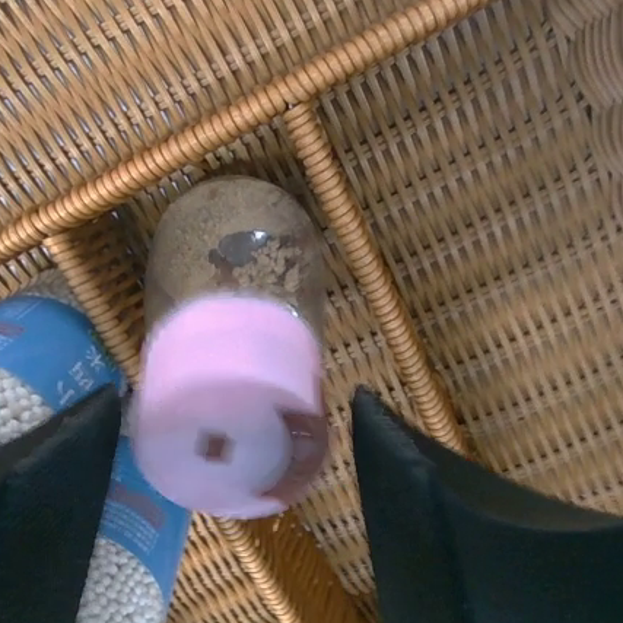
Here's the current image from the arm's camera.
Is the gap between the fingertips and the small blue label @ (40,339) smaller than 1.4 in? No
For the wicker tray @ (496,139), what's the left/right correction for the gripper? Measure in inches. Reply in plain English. I'd say 3.6 in right.
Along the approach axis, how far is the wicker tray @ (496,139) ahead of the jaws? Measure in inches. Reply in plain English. The wicker tray @ (496,139) is 3.9 in ahead.
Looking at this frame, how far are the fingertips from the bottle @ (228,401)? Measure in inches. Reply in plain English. The bottle @ (228,401) is 1.2 in away.
